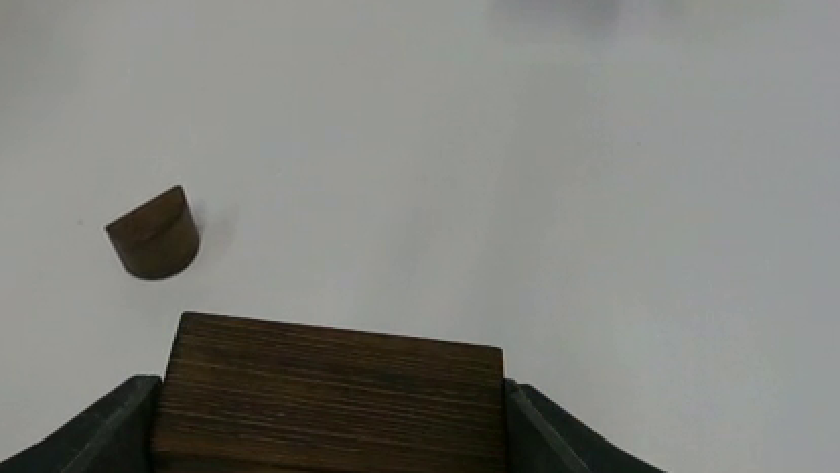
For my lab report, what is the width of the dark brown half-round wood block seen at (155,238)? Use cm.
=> 3.2
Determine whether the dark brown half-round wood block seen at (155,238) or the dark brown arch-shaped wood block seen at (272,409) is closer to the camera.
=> dark brown arch-shaped wood block
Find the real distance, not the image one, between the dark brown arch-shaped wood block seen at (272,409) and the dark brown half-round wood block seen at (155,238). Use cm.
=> 19.5
